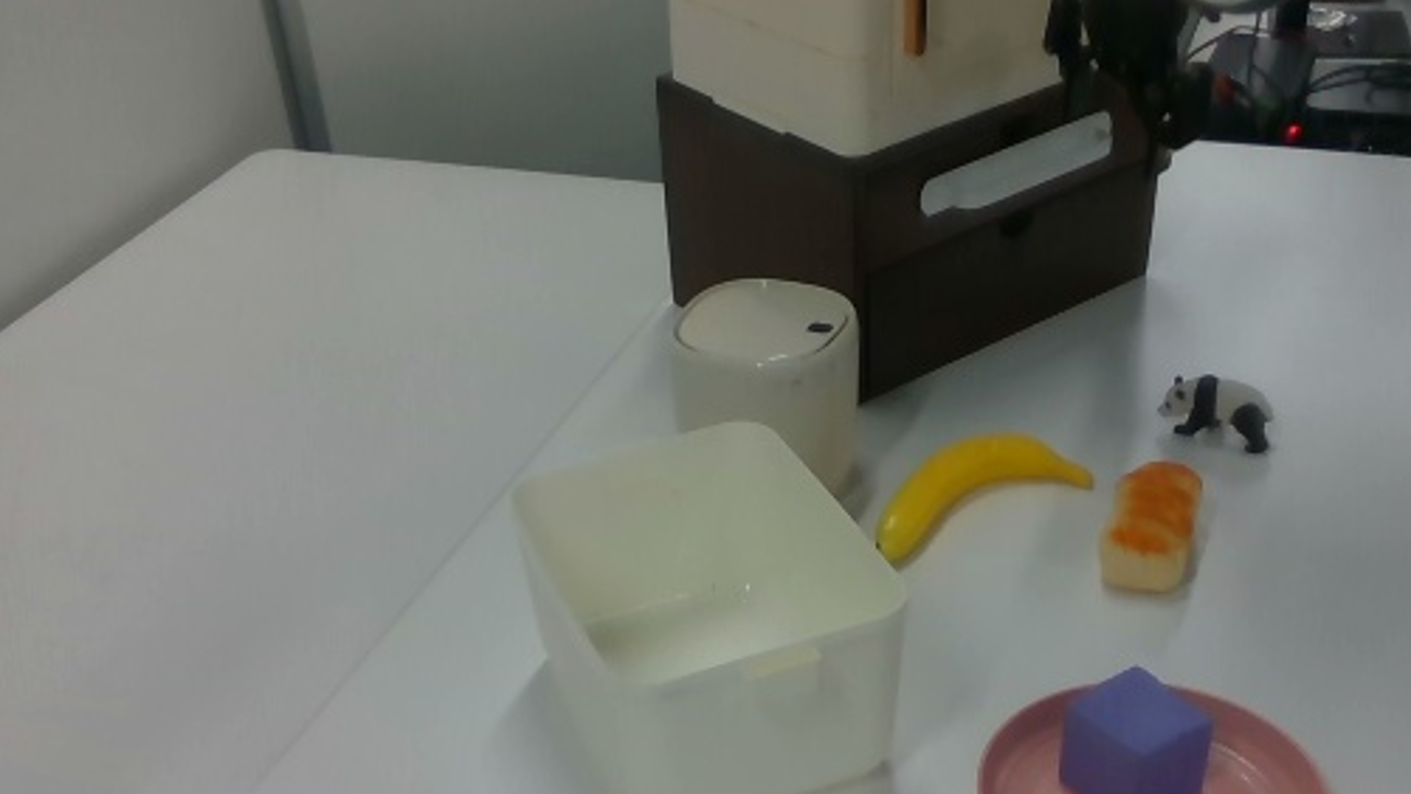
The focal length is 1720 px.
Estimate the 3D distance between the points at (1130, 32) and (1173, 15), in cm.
3.0
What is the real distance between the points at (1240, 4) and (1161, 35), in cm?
17.5
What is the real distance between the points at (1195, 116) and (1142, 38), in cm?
7.7
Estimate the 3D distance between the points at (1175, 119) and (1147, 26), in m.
0.07
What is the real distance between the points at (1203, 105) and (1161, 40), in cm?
5.8
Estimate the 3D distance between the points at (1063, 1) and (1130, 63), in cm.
7.8
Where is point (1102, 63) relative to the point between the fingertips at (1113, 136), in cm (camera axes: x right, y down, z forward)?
-2.1, -4.0, -5.2
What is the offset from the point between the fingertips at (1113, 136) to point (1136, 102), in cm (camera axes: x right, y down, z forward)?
-0.1, -0.6, -7.2
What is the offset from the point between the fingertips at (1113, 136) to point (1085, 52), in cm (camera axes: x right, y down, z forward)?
-3.3, -4.9, -5.2
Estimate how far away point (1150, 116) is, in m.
1.24
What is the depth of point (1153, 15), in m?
1.18
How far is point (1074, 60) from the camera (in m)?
1.29
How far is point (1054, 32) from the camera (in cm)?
129.0
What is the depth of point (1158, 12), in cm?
117.5
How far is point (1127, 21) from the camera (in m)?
1.18
